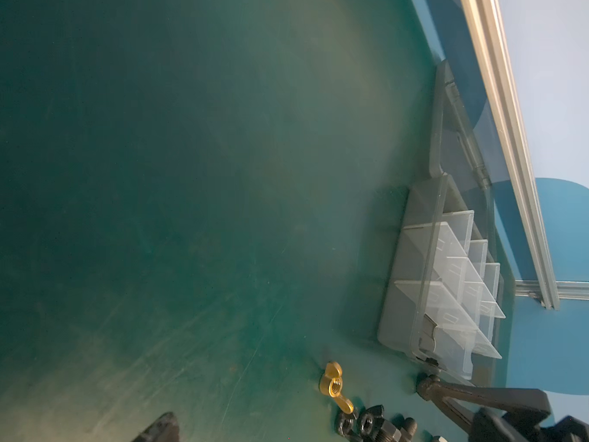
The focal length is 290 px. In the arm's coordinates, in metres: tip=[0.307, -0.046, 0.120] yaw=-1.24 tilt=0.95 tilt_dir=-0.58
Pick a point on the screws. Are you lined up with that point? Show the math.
Screws: at (381, 440)
Spot straight below the gripper: (189, 343)
Error right in the picture ≈ 0.184 m
Error up in the picture ≈ -0.123 m
Picture right, in the arm's axes = (cos(yaw), sin(yaw)) = (cos(-1.24), sin(-1.24)) = (0.325, -0.946)
Picture up, in the arm's axes = (-sin(yaw), cos(yaw)) = (0.946, 0.325)
Move = error right × picture right + error up × picture up = 0.184 × (0.325, -0.946) + (-0.123) × (0.946, 0.325) = (-0.057, -0.214) m
New position = tip + move = (0.307, -0.046) + (-0.057, -0.214) = (0.250, -0.260) m
Length of the move = √((-0.057)² + (-0.214)²) = 0.221 m
Lined up (within 0.02 m)? 0.221 ≥ 0.02, so no
